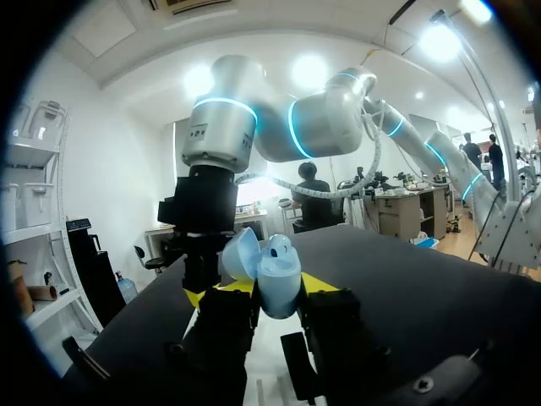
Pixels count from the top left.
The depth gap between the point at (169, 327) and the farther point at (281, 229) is 230.9 cm.
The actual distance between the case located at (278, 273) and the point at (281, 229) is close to 242.4 cm.
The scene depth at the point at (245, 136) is 21.0 cm.
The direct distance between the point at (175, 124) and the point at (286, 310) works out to 332.6 cm.
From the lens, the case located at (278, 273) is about 8.5 cm away.
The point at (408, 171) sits 260.7 cm from the camera.
